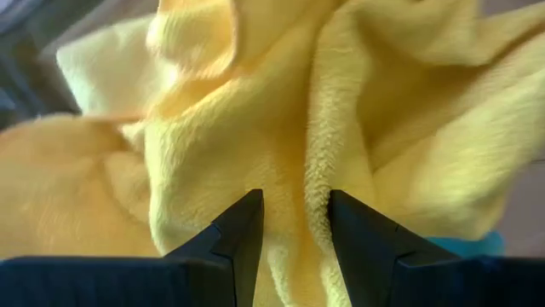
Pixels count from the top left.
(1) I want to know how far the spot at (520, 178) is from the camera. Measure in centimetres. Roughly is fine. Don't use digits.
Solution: twenty centimetres
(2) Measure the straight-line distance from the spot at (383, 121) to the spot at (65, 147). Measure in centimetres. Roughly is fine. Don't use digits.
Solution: seventeen centimetres
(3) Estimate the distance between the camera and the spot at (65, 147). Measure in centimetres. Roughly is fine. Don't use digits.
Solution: fifteen centimetres
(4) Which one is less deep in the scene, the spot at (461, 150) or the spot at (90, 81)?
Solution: the spot at (461, 150)
